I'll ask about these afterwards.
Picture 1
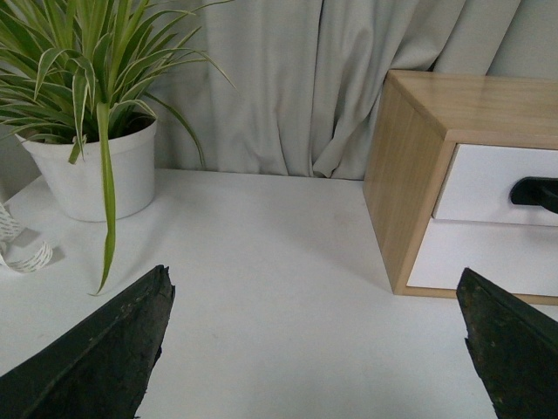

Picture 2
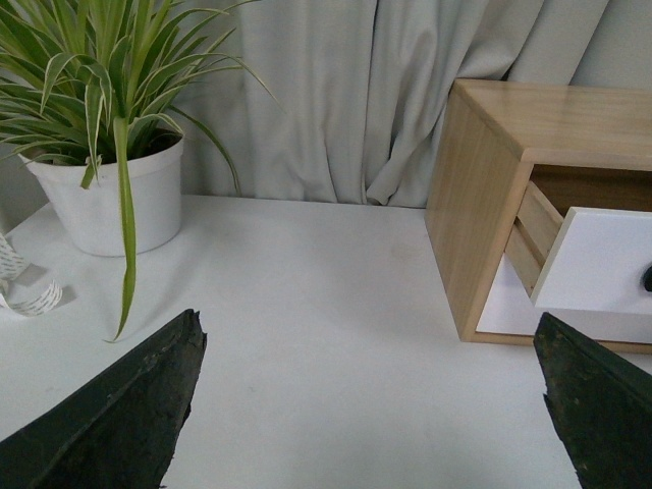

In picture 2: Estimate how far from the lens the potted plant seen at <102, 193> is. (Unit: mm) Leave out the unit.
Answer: 439
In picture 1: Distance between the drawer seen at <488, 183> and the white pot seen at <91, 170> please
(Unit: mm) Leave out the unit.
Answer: 454
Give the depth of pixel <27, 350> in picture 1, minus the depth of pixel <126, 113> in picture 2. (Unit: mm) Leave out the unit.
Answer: -91
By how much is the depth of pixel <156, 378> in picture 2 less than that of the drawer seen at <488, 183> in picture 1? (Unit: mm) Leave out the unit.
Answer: 248
